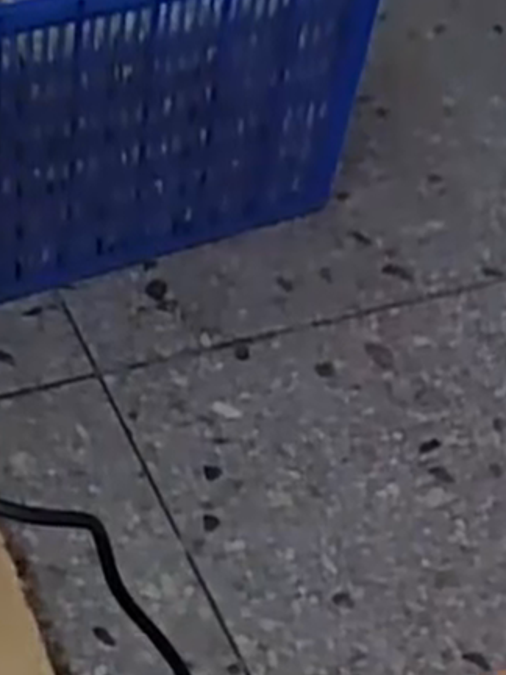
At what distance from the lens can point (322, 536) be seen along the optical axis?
4.445ft

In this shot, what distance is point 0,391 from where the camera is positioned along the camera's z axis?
4.641ft

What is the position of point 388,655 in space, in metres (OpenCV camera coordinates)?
(0.138, 0.324, 1.253)

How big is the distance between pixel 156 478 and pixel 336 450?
0.702 ft

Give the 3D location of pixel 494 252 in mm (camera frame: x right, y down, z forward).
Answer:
(323, -112, 1721)

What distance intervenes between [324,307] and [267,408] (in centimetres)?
20.0

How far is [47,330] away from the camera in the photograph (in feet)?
4.94

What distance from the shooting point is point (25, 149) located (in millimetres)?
1392

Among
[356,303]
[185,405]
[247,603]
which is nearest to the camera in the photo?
[247,603]

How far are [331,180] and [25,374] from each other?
53.9 centimetres

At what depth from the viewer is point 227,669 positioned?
47.79 inches

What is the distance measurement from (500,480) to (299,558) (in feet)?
0.89

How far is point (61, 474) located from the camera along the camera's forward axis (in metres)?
1.36

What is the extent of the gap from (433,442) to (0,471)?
504 millimetres

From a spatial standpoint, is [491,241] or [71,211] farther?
[491,241]

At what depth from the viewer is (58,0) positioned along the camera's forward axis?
1284 mm

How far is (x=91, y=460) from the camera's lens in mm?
1369

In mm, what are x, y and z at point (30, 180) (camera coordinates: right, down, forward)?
(-257, -180, 1428)

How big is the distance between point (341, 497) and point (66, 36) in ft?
1.90

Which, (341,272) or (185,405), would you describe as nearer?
(185,405)

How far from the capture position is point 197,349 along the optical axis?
4.972 feet

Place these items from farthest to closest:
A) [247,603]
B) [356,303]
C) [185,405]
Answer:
[356,303] > [185,405] > [247,603]
